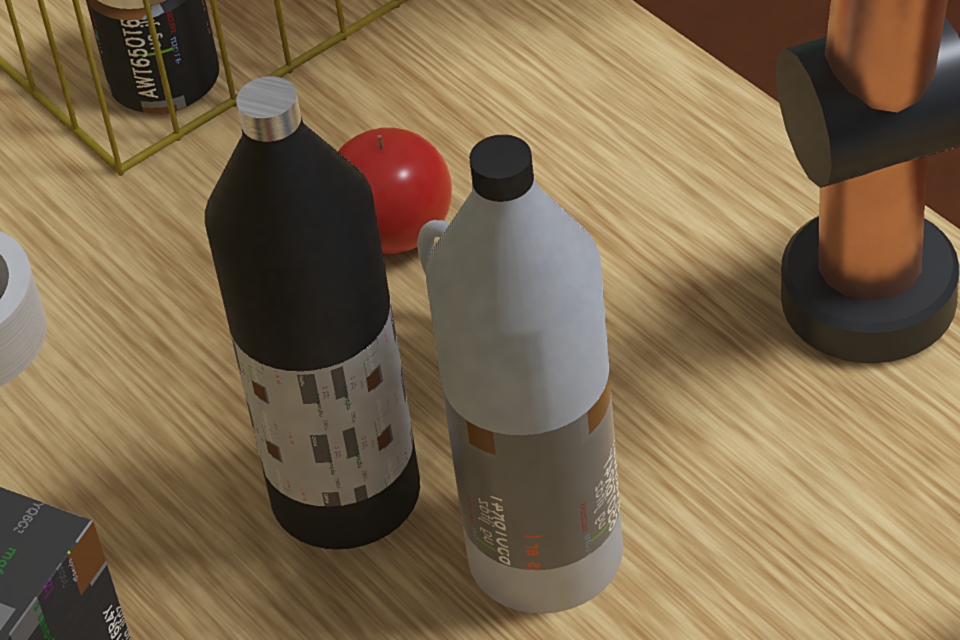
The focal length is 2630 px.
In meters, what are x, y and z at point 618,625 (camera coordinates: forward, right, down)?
(1.448, 0.076, 0.168)

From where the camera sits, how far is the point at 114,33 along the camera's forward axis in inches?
67.11

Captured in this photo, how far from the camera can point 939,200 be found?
8.967ft

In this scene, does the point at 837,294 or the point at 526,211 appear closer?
the point at 526,211

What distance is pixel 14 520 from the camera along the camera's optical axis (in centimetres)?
131.8

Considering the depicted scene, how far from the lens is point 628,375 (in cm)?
156.9

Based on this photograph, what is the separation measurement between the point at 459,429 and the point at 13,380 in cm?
36.6

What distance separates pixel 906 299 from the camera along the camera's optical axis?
1.54 meters

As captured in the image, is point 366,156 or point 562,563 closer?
point 562,563

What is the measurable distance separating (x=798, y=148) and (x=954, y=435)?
0.19 m

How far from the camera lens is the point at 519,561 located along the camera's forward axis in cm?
142.5

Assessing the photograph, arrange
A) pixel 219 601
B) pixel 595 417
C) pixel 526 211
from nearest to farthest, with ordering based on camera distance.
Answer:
pixel 526 211 → pixel 595 417 → pixel 219 601

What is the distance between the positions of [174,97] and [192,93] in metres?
0.01

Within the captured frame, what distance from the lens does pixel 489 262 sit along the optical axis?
1.28m

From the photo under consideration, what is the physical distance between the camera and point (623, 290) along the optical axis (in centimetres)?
161.6

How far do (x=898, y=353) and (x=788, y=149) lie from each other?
7.61 inches

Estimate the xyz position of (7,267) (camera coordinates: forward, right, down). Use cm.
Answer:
(161.6, -29.0, -3.2)

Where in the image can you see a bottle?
[312, 327]
